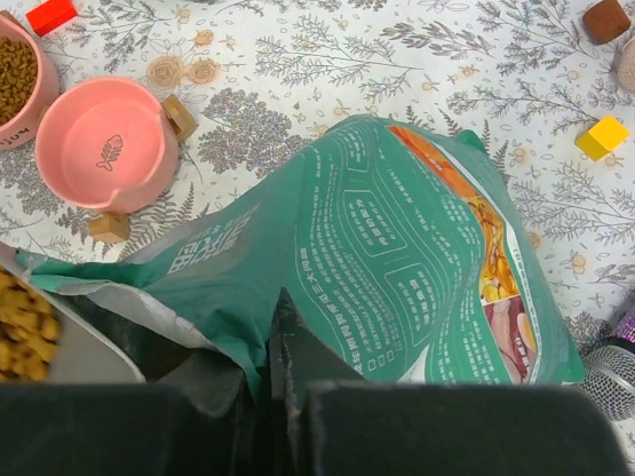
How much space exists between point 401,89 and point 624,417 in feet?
1.089

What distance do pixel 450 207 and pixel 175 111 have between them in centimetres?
30.4

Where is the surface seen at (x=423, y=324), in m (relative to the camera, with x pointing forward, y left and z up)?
(0.195, -0.040, -0.033)

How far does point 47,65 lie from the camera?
0.467 meters

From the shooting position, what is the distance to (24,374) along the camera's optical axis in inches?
6.06

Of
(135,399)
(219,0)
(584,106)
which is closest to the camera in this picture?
(135,399)

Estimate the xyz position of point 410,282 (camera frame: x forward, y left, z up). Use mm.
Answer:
(197, -35, -17)

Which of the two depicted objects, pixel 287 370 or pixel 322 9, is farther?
pixel 322 9

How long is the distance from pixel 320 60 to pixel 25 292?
0.410m

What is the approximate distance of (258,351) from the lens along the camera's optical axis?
0.307 ft

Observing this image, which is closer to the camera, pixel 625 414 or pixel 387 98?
pixel 625 414

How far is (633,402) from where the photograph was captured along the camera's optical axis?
386 millimetres

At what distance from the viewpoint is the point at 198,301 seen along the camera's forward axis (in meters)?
0.107

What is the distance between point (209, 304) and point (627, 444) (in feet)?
1.466

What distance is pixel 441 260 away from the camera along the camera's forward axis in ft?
0.692

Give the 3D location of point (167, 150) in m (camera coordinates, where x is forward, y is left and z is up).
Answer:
(0.432, 0.134, 0.078)

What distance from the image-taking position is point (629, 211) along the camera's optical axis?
0.462 meters

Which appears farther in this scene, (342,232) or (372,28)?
(372,28)

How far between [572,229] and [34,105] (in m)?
0.508

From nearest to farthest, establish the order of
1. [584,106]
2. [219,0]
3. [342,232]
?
[342,232] < [584,106] < [219,0]

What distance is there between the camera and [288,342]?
98mm

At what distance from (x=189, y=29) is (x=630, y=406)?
52.1 centimetres

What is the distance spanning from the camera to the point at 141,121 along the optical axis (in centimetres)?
46.4
